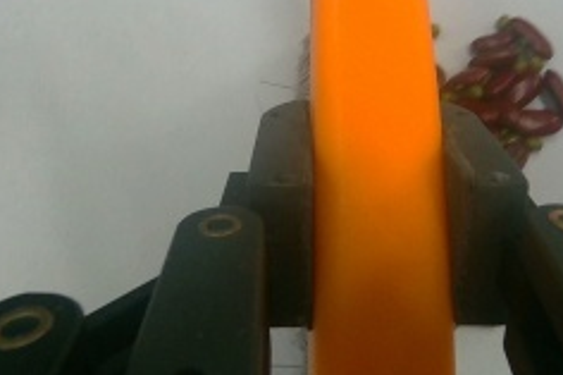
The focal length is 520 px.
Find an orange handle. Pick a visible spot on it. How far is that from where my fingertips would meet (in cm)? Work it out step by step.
Where the fingertips would meet: pixel (367, 180), depth ≈ 11.2 cm
Orange handle: pixel (380, 349), depth ≈ 7.8 cm
Forward = object depth - fingertip depth = 7.8 - 11.2 = -3.4 cm
Right of the fingertips ≈ -0.1 cm
Down from the fingertips ≈ 2.3 cm
Distance = √(forward² + right² + down²) = √((-3.4)² + (-0.1)² + 2.3²) = 4.1 cm
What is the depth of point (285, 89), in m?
0.166
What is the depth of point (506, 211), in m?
0.076
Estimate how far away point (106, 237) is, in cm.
15.6
